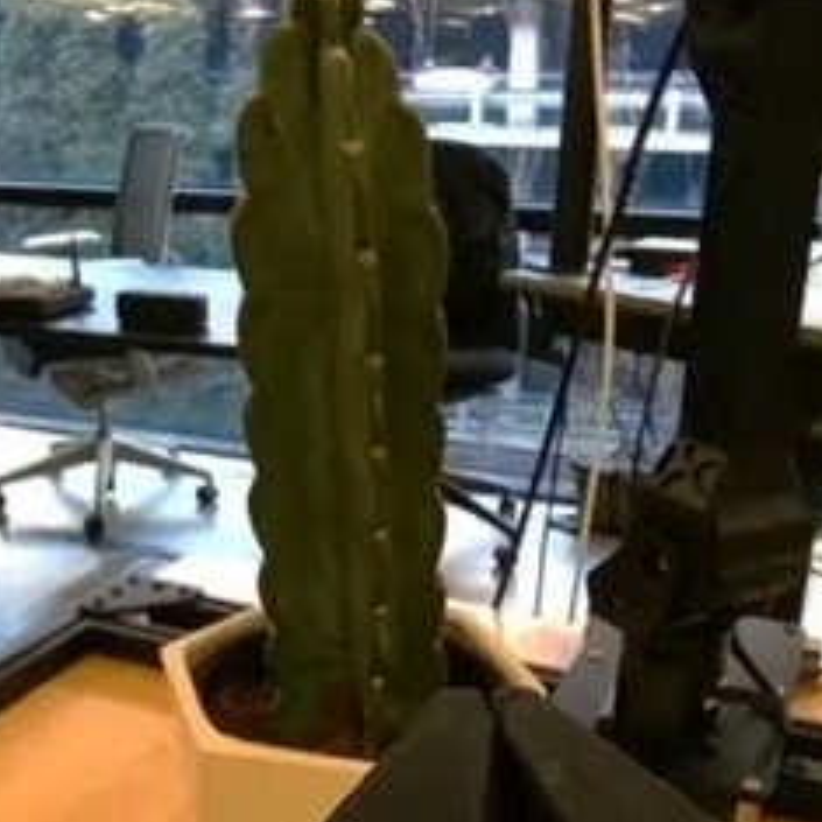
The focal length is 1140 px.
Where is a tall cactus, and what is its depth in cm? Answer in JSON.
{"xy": [337, 225], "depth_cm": 34.3}
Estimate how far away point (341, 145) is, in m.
0.338
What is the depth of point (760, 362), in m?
0.518
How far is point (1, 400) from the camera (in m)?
4.096
